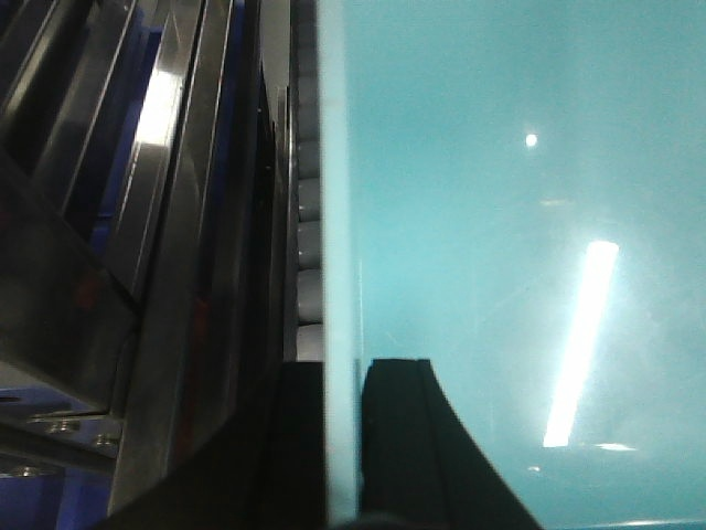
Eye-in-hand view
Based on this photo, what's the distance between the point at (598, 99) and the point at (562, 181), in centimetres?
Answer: ~3.3 cm.
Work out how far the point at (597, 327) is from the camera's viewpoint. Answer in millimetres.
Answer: ~202 mm.
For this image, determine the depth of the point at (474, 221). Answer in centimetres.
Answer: ~21.1 cm.
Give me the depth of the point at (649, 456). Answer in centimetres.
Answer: ~19.4 cm.
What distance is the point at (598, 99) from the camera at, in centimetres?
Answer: ~20.4 cm.
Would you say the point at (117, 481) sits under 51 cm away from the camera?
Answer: Yes.
